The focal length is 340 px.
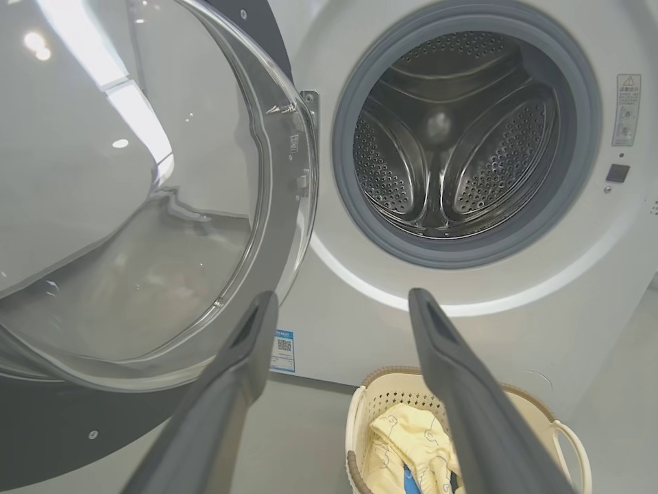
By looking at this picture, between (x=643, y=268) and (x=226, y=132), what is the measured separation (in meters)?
0.548

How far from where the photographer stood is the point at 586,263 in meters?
0.449

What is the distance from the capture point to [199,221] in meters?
0.312

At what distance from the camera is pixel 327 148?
1.551 feet

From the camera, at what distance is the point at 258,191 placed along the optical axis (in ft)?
1.161

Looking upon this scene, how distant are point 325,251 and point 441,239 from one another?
17.9 centimetres

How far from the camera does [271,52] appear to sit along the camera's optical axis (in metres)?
0.335

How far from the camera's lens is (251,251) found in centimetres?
36.3

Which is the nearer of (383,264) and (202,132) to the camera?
(202,132)

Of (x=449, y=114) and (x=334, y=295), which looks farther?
(x=334, y=295)

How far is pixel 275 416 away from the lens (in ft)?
1.941

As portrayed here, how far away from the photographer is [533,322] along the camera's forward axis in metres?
0.495

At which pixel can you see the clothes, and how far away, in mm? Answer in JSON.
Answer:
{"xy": [411, 440], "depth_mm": 469}

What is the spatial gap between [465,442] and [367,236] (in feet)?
1.501

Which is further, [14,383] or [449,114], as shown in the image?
[449,114]

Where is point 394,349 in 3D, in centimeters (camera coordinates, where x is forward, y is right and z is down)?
(56.8, 11.2, 17.6)

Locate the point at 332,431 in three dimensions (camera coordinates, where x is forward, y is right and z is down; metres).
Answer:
(0.568, 0.005, 0.320)

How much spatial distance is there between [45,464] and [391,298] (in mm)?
443
